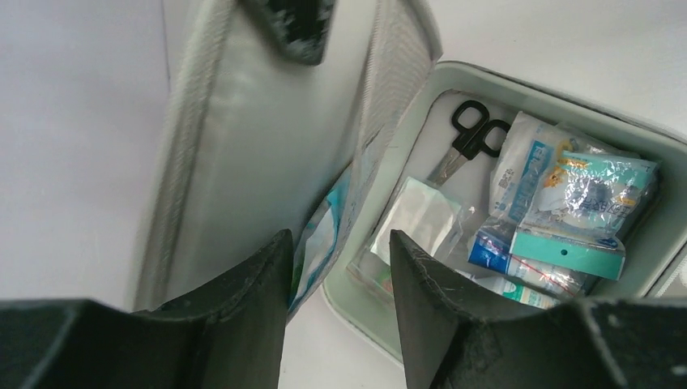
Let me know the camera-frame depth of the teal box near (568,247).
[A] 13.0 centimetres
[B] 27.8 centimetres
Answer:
[B] 27.8 centimetres
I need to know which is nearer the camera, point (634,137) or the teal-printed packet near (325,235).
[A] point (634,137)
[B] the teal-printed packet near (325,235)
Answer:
[B] the teal-printed packet near (325,235)
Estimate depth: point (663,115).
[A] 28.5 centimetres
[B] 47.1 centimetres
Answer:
[A] 28.5 centimetres
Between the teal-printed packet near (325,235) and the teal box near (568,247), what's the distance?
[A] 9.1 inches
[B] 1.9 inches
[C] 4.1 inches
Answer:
[A] 9.1 inches
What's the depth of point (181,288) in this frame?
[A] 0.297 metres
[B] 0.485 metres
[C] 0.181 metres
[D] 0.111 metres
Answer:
[D] 0.111 metres
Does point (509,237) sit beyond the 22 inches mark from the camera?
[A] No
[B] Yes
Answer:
[A] No
